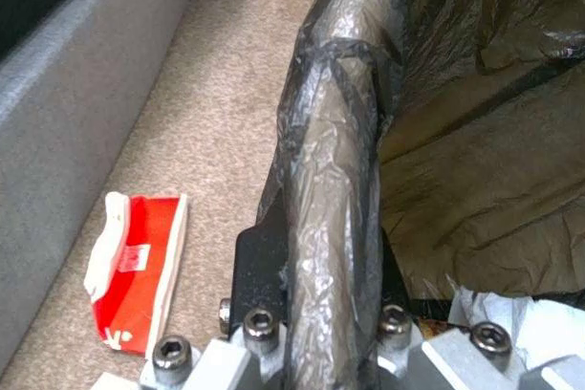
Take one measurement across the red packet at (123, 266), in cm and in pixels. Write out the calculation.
Actual span: about 10.2 cm
Edges: (89, 259), (176, 278)
Span in pixels = sqrt((176 - 89)^2 + (278 - 259)^2) = 89 px
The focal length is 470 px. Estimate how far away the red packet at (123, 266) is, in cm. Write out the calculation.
Depth = focal length * actual span / span in pixels = 470 * 10.2 / 89 = 53.9 cm
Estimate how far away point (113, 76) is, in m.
0.62
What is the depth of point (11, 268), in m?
0.50
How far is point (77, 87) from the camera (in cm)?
55.8
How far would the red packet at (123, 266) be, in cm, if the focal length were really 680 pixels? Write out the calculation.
Depth = focal length * actual span / span in pixels = 680 * 10.2 / 89 = 77.9 cm
